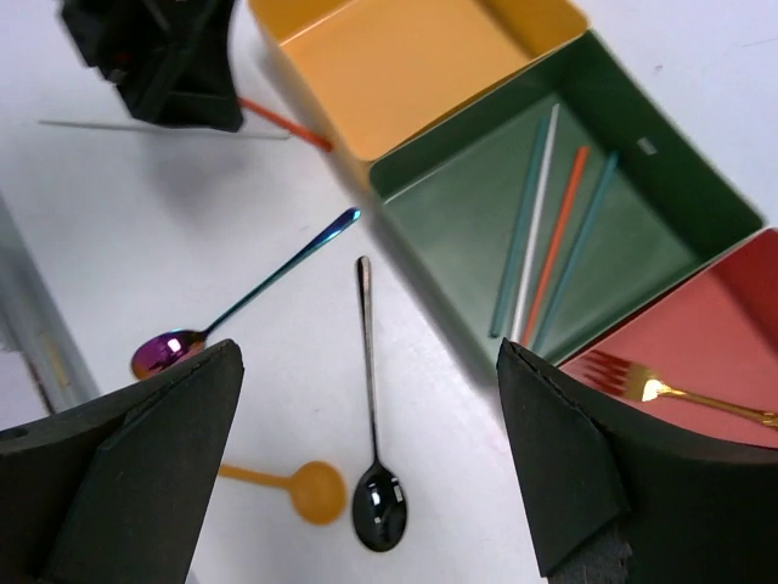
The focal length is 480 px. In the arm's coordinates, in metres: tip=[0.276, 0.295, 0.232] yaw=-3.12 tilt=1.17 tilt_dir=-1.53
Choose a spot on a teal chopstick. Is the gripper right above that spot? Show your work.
Teal chopstick: pixel (519, 236)
Spot straight below the gripper: (393, 400)
Error right in the picture ≈ 0.099 m
Error up in the picture ≈ 0.125 m
Picture right, in the arm's axes = (cos(yaw), sin(yaw)) = (cos(-3.12), sin(-3.12)) = (-1.000, -0.022)
Picture up, in the arm's axes = (-sin(yaw), cos(yaw)) = (0.022, -1.000)
Move = error right × picture right + error up × picture up = 0.099 × (-1.000, -0.022) + 0.125 × (0.022, -1.000) = (-0.096, -0.127) m
Target = tip + move = (0.276, 0.295) + (-0.096, -0.127) = (0.180, 0.168) m
Distance to move = √((-0.096)² + (-0.127)²) = 0.159 m
Lined up (within 0.02 m)? 0.159 ≥ 0.02, so no
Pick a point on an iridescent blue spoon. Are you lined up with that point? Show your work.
Iridescent blue spoon: pixel (165, 349)
Spot straight below the gripper: (393, 400)
Error right in the picture ≈ -0.165 m
Error up in the picture ≈ 0.035 m
Picture right, in the arm's axes = (cos(yaw), sin(yaw)) = (cos(-3.12), sin(-3.12)) = (-1.000, -0.022)
Picture up, in the arm's axes = (-sin(yaw), cos(yaw)) = (0.022, -1.000)
Move = error right × picture right + error up × picture up = -0.165 × (-1.000, -0.022) + 0.035 × (0.022, -1.000) = (0.166, -0.031) m
Target = tip + move = (0.276, 0.295) + (0.166, -0.031) = (0.442, 0.264) m
Distance to move = √(0.166² + (-0.031)²) = 0.169 m
Lined up (within 0.02 m)? 0.169 ≥ 0.02, so no
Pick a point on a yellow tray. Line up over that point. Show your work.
Yellow tray: pixel (382, 67)
Spot straight below the gripper: (393, 400)
Error right in the picture ≈ -0.010 m
Error up in the picture ≈ 0.286 m
Picture right, in the arm's axes = (cos(yaw), sin(yaw)) = (cos(-3.12), sin(-3.12)) = (-1.000, -0.022)
Picture up, in the arm's axes = (-sin(yaw), cos(yaw)) = (0.022, -1.000)
Move = error right × picture right + error up × picture up = -0.010 × (-1.000, -0.022) + 0.286 × (0.022, -1.000) = (0.016, -0.286) m
Target = tip + move = (0.276, 0.295) + (0.016, -0.286) = (0.292, 0.009) m
Distance to move = √(0.016² + (-0.286)²) = 0.286 m
Lined up already (within 0.02 m)? 0.286 ≥ 0.02, so no
